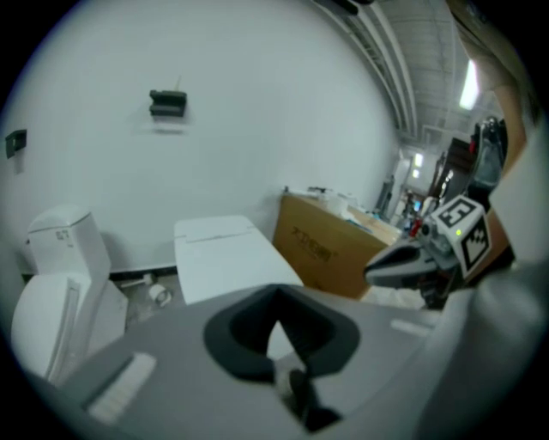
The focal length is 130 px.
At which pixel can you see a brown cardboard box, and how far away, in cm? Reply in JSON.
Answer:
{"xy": [330, 250], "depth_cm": 68.1}

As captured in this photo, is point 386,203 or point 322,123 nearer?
point 322,123

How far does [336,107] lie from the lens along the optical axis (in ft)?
2.907

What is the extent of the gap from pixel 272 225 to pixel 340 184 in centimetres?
97.3

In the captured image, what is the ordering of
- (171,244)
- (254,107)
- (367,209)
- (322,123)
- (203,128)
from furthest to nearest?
1. (367,209)
2. (322,123)
3. (171,244)
4. (254,107)
5. (203,128)

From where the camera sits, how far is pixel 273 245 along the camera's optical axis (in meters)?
1.163

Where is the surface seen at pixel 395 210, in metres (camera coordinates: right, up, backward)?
(3.540, 0.300, -3.024)

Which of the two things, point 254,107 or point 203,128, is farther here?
point 254,107

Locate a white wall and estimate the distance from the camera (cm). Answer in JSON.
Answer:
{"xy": [256, 103], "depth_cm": 59.5}

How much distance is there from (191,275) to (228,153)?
2.090 feet

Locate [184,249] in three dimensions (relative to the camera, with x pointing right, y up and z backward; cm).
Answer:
(-34.2, -10.7, -42.0)

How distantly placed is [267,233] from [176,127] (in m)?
0.950

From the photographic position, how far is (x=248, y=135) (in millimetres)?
669

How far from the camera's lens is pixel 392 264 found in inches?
5.62

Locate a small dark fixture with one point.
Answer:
(167, 103)

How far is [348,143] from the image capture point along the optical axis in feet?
3.862

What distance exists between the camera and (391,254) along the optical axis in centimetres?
16.4

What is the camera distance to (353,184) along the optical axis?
1.611 m

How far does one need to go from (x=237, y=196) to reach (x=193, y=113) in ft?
1.754

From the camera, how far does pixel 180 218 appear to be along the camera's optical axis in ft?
2.177
